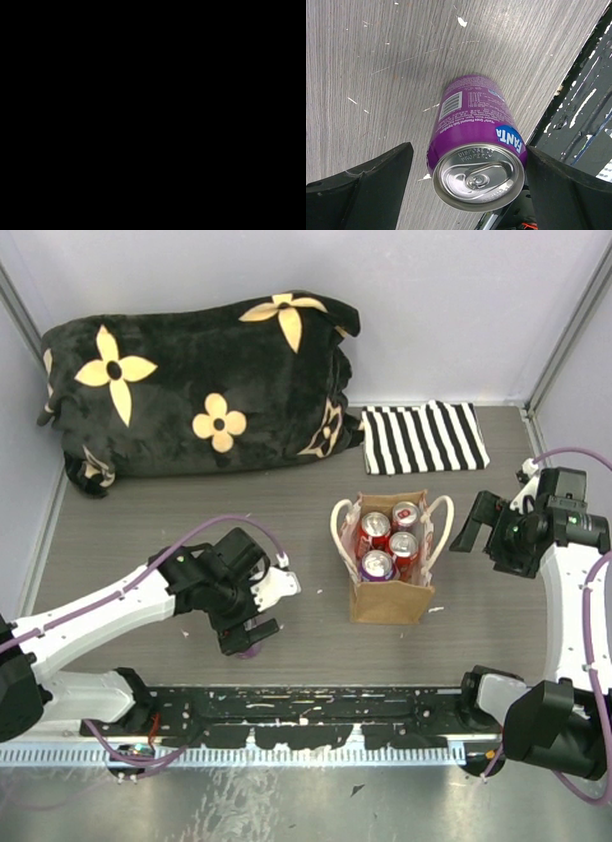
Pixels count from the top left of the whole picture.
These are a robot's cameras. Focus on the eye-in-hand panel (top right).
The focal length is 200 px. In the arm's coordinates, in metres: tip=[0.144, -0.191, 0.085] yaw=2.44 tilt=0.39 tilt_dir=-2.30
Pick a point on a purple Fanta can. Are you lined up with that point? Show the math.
Purple Fanta can: at (475, 149)
Spot straight below the gripper: (467, 147)
Offset right in the image ≈ 0.005 m
Offset up in the image ≈ 0.024 m
Image right, in the arm's axes = (cos(yaw), sin(yaw)) = (cos(2.44), sin(2.44)) = (-0.764, 0.645)
Image up, in the arm's axes = (-sin(yaw), cos(yaw)) = (-0.645, -0.764)
Move = offset right × image right + offset up × image up = 0.005 × (-0.764, 0.645) + 0.024 × (-0.645, -0.764) = (-0.019, -0.015) m
New position = tip + move = (0.144, -0.191) + (-0.019, -0.015) = (0.125, -0.206) m
Length of the move = √((-0.019)² + (-0.015)²) = 0.024 m
Lined up (within 0.02 m)? 0.024 ≥ 0.02, so no
